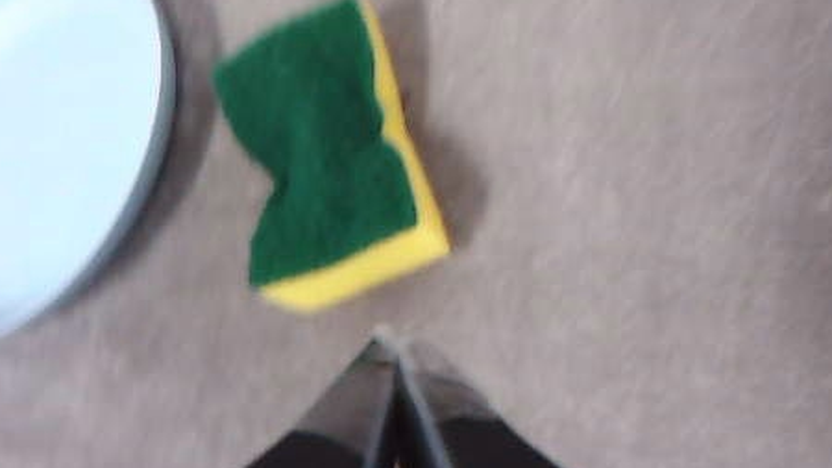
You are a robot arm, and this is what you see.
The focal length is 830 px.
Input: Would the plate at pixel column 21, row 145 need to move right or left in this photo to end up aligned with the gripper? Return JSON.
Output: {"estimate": "right"}
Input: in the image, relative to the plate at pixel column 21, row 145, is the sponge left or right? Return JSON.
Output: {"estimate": "right"}
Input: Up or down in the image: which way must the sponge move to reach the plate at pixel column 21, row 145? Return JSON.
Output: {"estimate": "up"}
